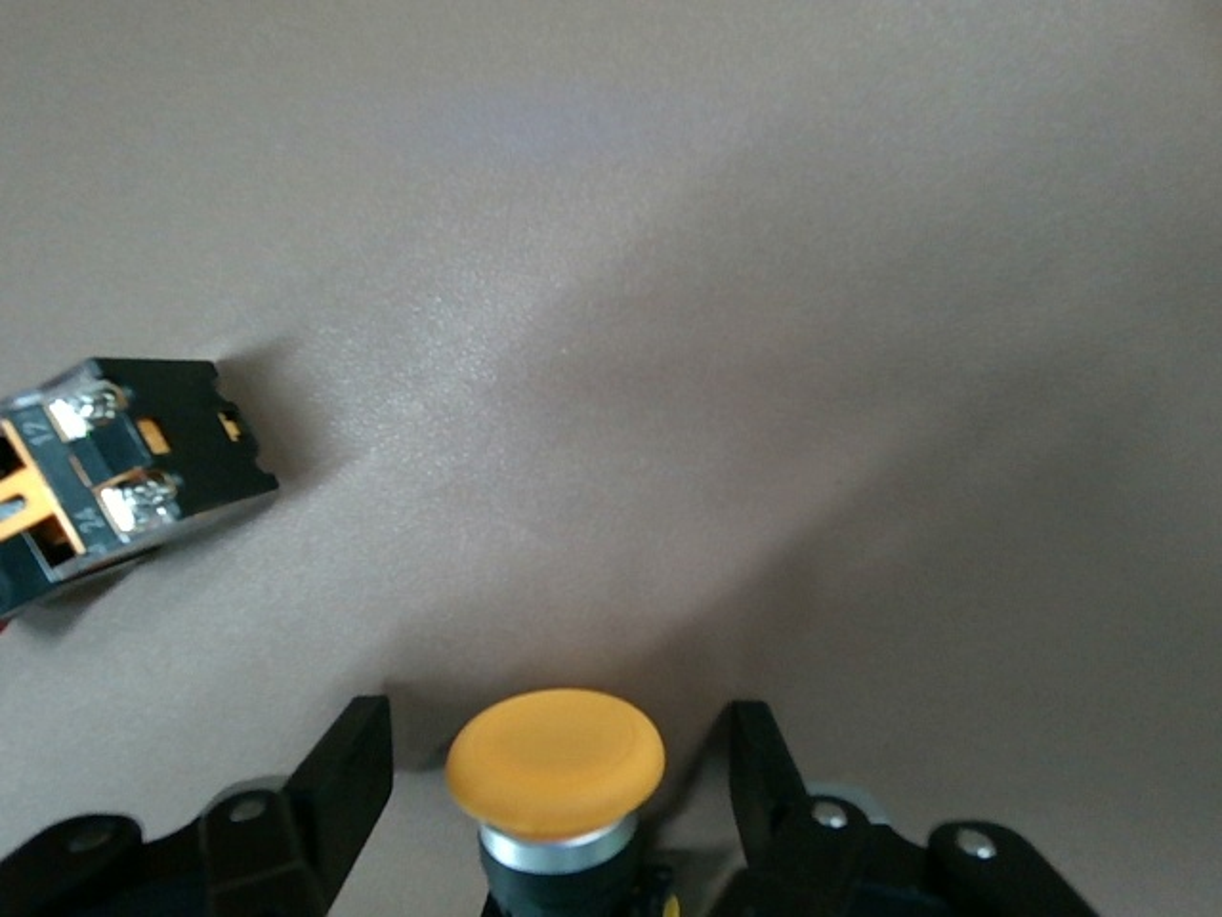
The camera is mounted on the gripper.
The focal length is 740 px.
Is the yellow-orange cap at <548, 765> small enough across to fit a 5.1 cm opening?
Yes
Checking: how far is the yellow-orange cap at <548, 765> from my camera right now, in cm? No need to be exact.
13 cm
